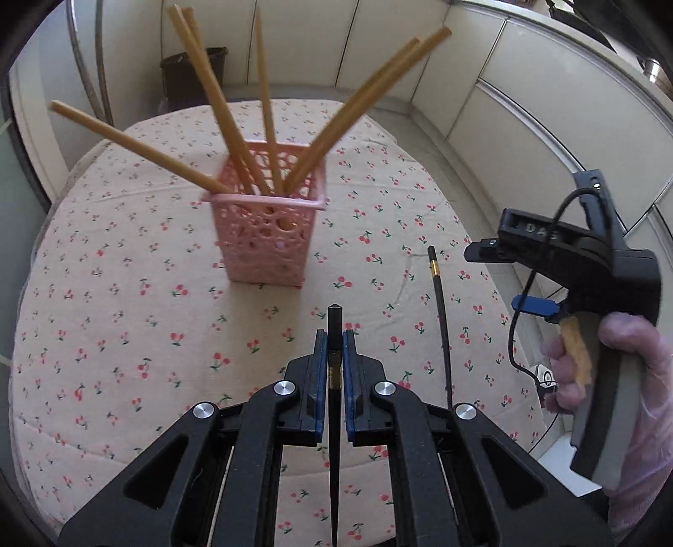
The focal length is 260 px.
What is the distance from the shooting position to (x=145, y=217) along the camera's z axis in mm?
230

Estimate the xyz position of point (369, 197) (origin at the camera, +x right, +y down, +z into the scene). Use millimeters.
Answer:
(42, -96, 312)

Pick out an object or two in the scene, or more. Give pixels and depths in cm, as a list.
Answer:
- dark bin (185, 78): 55.8 cm
- cherry-print tablecloth (126, 295): 18.4 cm

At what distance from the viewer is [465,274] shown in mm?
281

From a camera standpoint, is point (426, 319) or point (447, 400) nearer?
point (447, 400)

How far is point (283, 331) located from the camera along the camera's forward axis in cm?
20.5

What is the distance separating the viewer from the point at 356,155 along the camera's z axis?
348 mm

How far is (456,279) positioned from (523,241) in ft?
0.486

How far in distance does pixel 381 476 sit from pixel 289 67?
1270 millimetres

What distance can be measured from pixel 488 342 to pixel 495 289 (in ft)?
0.250

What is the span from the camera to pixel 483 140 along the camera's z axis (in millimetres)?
704

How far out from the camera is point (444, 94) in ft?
2.722

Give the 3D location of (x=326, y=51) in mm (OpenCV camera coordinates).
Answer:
(-44, -942, 793)

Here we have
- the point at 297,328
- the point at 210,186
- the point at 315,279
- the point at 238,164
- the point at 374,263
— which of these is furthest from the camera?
the point at 374,263

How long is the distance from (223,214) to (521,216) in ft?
0.614

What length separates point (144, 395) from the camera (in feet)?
0.481

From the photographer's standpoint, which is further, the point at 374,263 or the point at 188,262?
the point at 374,263

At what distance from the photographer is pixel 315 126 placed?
0.376 meters
